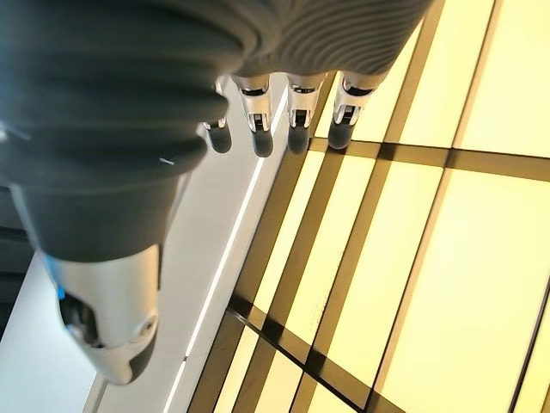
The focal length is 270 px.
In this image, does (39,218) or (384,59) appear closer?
(39,218)

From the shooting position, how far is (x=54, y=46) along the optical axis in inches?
1.82

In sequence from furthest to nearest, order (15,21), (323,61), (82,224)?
(323,61)
(82,224)
(15,21)

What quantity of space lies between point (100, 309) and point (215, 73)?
7.2cm

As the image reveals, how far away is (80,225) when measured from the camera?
0.065 m

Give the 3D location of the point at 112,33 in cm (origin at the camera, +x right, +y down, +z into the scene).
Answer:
(-2.6, -3.2, 4.7)

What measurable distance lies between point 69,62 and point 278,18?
50 mm

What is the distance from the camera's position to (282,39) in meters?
0.078

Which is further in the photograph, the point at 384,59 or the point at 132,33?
the point at 384,59

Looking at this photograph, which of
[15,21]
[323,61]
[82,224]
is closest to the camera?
[15,21]

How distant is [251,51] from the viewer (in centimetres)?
7.1

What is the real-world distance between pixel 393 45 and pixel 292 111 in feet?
0.268

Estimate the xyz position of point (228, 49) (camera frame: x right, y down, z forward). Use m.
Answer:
(-0.008, -0.039, 0.062)

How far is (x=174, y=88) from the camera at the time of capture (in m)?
0.059

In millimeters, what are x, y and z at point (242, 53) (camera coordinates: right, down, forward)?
(-5, -41, 67)

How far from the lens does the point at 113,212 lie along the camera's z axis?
0.216 ft

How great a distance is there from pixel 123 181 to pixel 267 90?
0.110 metres

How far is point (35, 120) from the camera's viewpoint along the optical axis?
0.053 m

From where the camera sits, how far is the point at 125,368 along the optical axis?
9.6cm

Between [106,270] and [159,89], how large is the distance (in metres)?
0.049

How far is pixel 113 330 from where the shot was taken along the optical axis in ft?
0.276

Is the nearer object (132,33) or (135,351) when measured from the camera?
(132,33)
